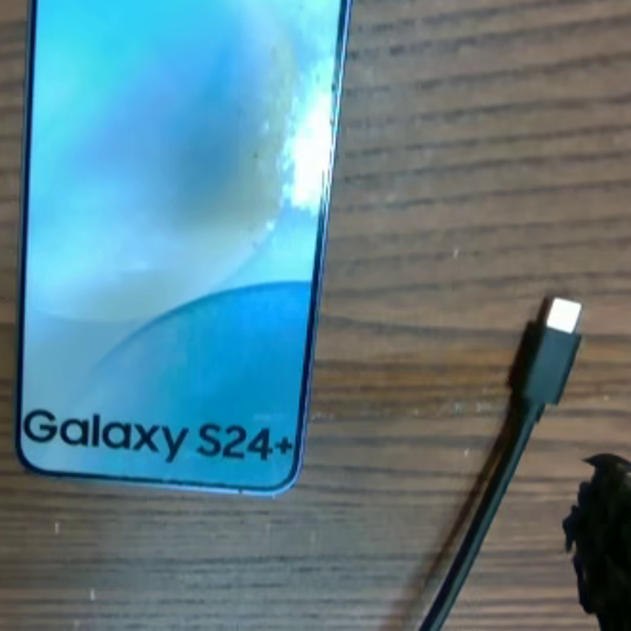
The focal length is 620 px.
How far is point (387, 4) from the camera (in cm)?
15.3
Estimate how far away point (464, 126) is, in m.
0.157
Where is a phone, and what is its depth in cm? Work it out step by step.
Pixel: (182, 212)
Opposite edges: (24, 200), (326, 222)
Size in the image = sqrt((326 - 24)**2 + (222 - 200)**2) = 303 px
Actual size ~ 7.3 cm
Depth = focal length * actual size / size in the image = 620 * 7.3 / 303 = 14.9 cm
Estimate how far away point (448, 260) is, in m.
0.162
